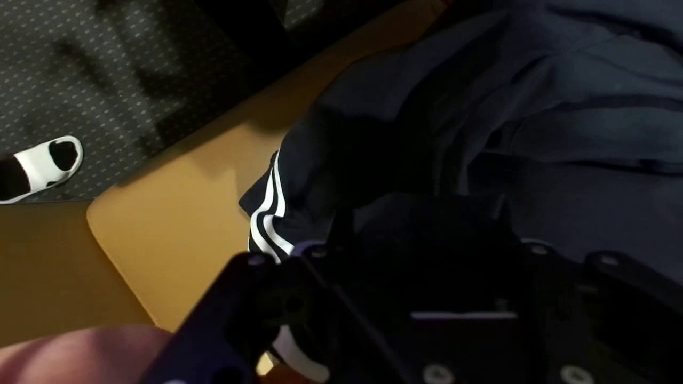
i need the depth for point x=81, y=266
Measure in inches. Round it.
20 in
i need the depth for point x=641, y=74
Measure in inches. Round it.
8 in
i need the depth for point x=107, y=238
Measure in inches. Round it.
21 in
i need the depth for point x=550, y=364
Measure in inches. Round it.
3 in
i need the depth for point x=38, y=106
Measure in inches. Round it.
40 in
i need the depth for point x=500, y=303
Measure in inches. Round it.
5 in
